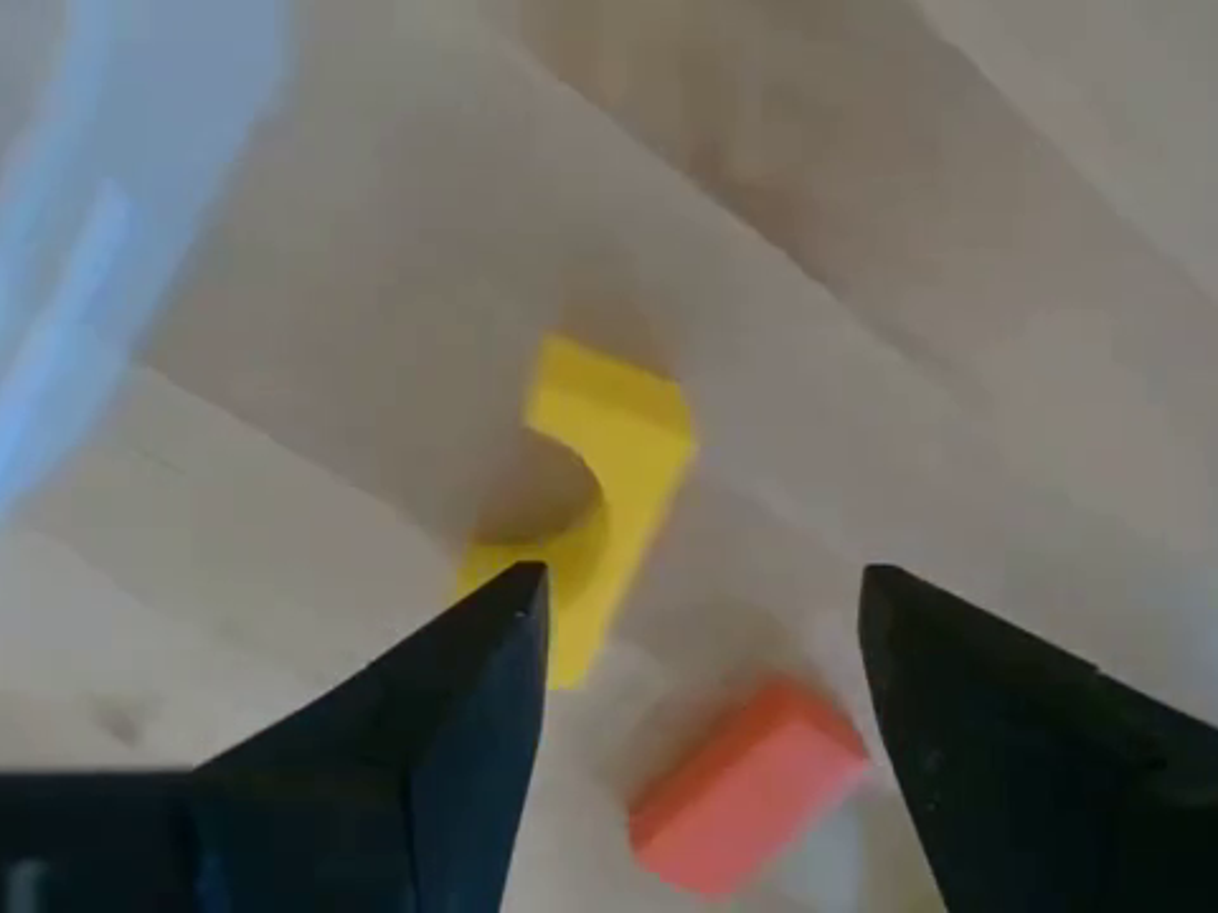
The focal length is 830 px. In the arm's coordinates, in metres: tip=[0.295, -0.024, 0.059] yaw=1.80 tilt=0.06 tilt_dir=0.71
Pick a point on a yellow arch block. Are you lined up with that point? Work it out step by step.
Yellow arch block: pixel (607, 409)
Where the gripper would land: (687, 459)
Offset right in the image ≈ -0.014 m
Offset up in the image ≈ 0.009 m
Image right, in the arm's axes = (cos(yaw), sin(yaw)) = (cos(1.80), sin(1.80)) = (-0.227, 0.974)
Image up, in the arm's axes = (-sin(yaw), cos(yaw)) = (-0.974, -0.227)
Move = offset right × image right + offset up × image up = -0.014 × (-0.227, 0.974) + 0.009 × (-0.974, -0.227) = (-0.006, -0.016) m
Target = tip + move = (0.295, -0.024) + (-0.006, -0.016) = (0.289, -0.040) m
Distance to move = √((-0.006)² + (-0.016)²) = 0.017 m
Lined up (within 0.02 m)? 0.017 < 0.02, so yes
